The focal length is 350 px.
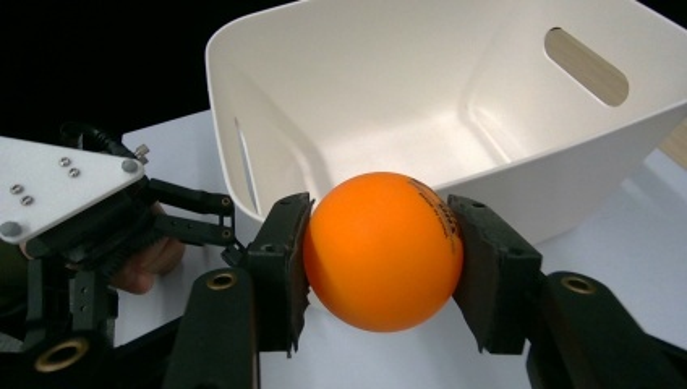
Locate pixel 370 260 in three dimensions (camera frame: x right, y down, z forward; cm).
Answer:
(0.5, 1.3, 6.7)

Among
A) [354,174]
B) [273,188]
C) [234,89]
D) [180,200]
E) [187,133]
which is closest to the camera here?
[180,200]

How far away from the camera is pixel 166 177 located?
0.36 metres

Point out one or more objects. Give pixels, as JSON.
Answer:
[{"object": "orange ball", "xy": [381, 250]}]

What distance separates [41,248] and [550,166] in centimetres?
27.2

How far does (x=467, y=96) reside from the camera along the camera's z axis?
36.0 cm

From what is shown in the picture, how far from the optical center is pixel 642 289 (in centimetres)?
25.9

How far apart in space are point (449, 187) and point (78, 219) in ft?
0.64

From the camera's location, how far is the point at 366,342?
10.05 inches

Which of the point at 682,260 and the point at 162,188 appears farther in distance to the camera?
the point at 682,260

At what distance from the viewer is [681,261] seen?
0.27 m

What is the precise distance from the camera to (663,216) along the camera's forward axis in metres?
0.29

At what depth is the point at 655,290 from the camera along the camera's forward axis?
0.26m

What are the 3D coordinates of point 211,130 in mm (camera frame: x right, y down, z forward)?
(-146, -71, 390)

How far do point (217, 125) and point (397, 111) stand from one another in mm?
216

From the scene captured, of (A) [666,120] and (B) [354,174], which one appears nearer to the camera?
(A) [666,120]

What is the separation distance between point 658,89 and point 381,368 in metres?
0.25

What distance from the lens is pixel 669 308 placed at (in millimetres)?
249
